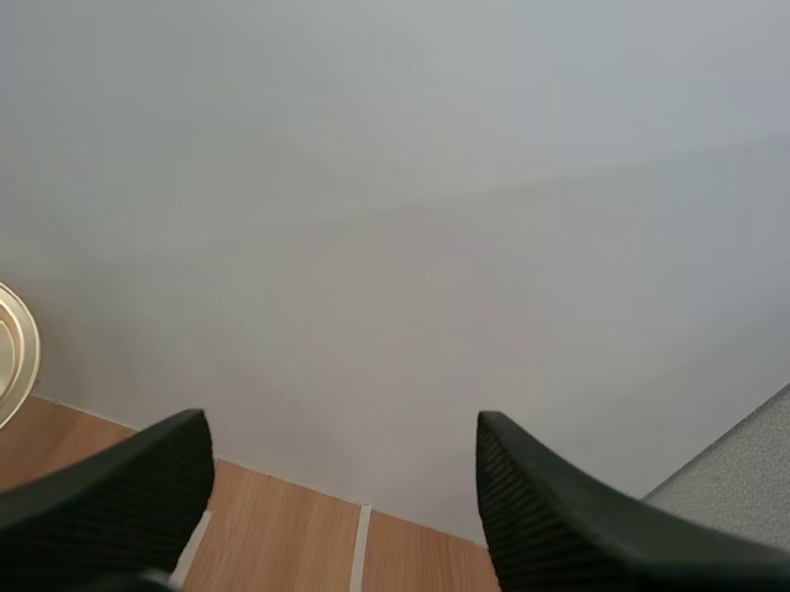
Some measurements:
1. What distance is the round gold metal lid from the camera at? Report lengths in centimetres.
35.7 cm, roughly.
